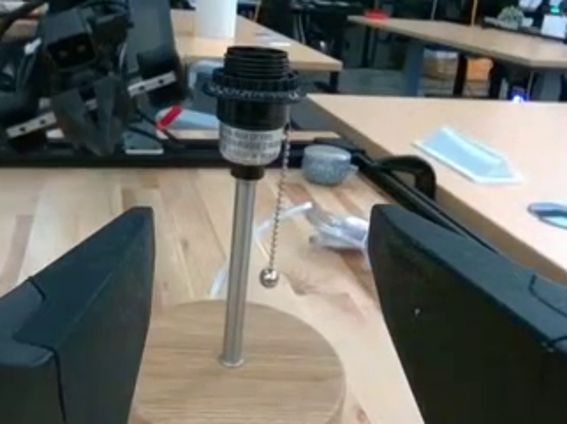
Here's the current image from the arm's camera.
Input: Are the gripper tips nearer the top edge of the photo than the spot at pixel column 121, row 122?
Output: no
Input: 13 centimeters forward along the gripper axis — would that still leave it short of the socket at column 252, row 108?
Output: yes
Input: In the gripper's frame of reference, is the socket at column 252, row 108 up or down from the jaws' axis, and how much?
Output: down: 3.3 centimeters
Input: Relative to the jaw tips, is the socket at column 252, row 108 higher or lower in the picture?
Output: higher
